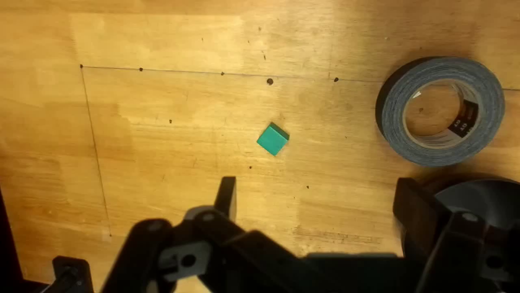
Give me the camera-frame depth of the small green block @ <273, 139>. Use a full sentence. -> The small green block @ <273, 139> sits 42.2 centimeters from the camera.
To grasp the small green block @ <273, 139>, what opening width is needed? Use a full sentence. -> Measured across, the small green block @ <273, 139> comes to 3.6 centimeters.
